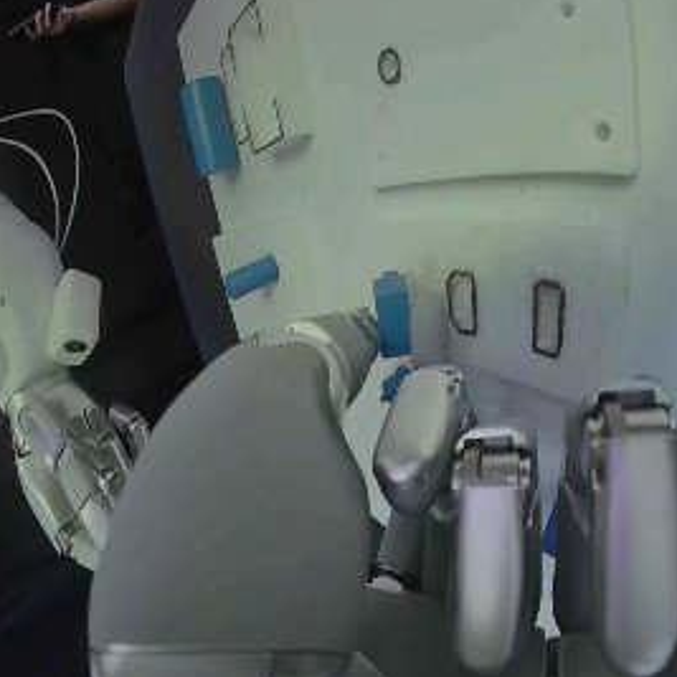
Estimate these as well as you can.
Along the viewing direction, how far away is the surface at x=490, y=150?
111mm.
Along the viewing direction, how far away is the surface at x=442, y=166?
128mm.
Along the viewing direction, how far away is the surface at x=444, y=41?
109mm.
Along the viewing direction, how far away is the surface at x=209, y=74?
240mm.
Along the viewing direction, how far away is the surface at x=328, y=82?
161mm.
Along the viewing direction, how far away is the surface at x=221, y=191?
284mm.
